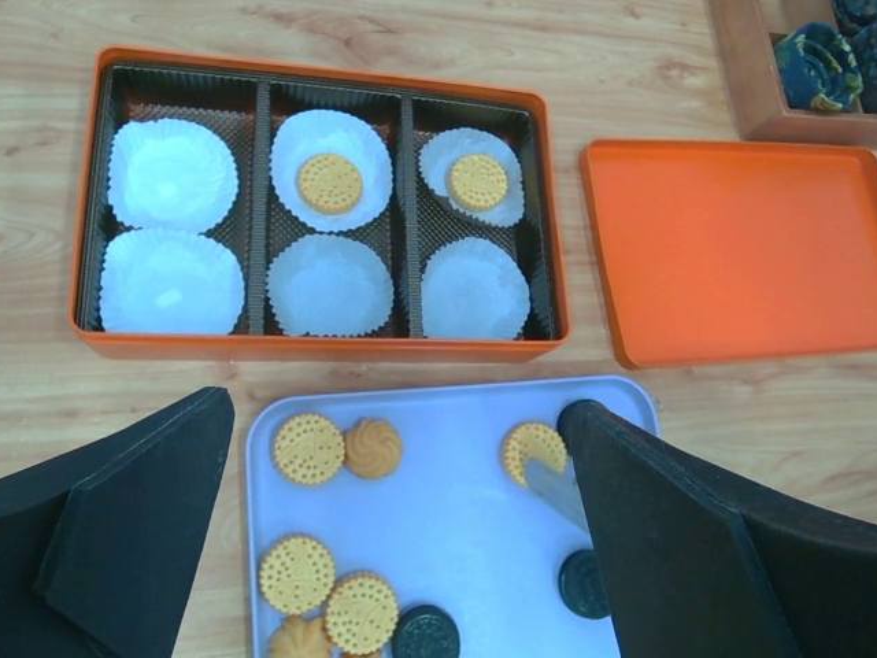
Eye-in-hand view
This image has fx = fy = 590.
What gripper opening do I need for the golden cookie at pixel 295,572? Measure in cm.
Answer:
around 4.6 cm
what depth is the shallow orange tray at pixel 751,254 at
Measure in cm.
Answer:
around 53.0 cm
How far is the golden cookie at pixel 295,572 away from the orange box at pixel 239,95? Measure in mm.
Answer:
around 331 mm
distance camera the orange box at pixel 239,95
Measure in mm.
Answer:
around 425 mm
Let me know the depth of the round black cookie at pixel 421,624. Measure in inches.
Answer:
around 15.0 in
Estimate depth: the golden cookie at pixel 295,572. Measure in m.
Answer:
around 0.373 m
